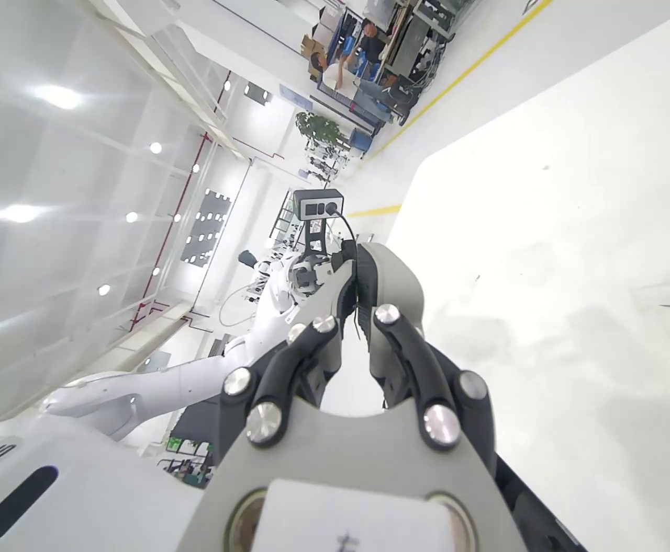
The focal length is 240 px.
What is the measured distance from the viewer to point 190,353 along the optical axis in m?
6.35

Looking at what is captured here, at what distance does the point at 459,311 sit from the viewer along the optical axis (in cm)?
42.5

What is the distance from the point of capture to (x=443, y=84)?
9.372ft

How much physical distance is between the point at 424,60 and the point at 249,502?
14.752ft

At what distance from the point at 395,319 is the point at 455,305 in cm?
40.3

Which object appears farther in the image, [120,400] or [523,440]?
[120,400]

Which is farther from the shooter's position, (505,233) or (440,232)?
(440,232)

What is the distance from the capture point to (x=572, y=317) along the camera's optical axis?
271mm

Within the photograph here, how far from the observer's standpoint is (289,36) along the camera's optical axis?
4186mm

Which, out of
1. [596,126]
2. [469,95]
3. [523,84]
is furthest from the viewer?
[469,95]

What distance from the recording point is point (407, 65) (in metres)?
3.39

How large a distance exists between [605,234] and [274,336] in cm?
53.7

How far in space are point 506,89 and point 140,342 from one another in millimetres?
8231

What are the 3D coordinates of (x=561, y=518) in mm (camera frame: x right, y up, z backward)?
(194, -246, -217)

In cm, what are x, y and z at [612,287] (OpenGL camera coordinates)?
(27.4, -3.2, -25.0)

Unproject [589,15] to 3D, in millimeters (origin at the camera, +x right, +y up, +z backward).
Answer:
(1289, 1336, -1269)

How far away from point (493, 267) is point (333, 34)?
5.38 metres

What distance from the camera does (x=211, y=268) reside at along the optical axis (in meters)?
6.60

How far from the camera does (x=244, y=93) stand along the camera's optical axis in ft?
20.63

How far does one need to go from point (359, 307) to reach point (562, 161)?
0.43 m

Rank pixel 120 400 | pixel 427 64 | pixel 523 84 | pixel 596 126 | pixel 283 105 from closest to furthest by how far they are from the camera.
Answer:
1. pixel 596 126
2. pixel 120 400
3. pixel 523 84
4. pixel 427 64
5. pixel 283 105

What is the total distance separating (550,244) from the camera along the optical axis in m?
0.33

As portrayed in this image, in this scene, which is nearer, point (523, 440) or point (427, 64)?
point (523, 440)
